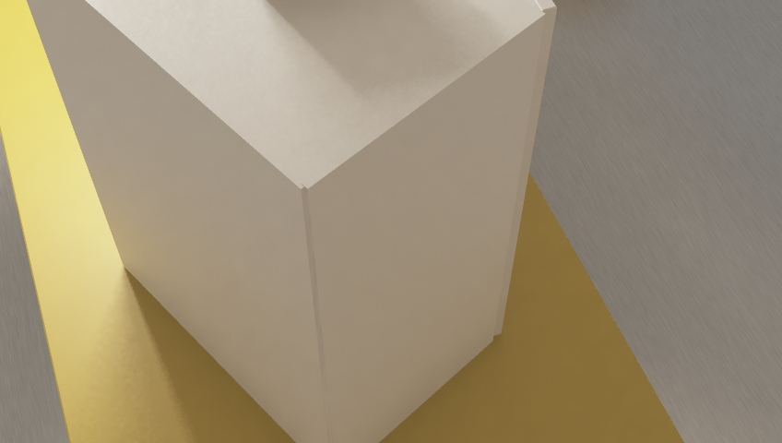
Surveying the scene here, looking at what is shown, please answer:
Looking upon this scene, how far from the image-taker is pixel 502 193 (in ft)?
3.523

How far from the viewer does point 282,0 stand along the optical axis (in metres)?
0.909

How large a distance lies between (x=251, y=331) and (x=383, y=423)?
0.688ft

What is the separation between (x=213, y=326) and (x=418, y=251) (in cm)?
33.7

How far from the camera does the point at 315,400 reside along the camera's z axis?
3.610 feet

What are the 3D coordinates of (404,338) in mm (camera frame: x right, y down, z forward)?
(14, 121, 1124)

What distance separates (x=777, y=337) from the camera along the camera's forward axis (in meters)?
2.207

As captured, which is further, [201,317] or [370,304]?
[201,317]

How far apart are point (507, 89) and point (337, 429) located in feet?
1.396

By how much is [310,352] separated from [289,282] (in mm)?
102

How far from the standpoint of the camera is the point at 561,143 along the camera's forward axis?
2.499m

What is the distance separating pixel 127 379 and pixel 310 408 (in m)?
0.300

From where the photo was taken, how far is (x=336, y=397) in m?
1.088

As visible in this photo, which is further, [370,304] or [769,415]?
[769,415]

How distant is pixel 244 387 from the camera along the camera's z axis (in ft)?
4.276

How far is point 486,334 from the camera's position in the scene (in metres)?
1.318

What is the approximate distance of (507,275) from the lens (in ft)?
4.075

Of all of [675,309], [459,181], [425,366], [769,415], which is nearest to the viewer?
[459,181]

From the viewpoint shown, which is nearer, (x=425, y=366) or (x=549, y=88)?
(x=425, y=366)

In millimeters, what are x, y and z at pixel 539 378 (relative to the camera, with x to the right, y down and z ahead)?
(180, 191, 1322)

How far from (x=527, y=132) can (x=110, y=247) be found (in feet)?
2.135

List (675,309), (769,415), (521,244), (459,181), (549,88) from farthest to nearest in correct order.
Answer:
(549,88) → (675,309) → (769,415) → (521,244) → (459,181)

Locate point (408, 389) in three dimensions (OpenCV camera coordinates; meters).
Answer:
(0.020, 0.190, 1.234)
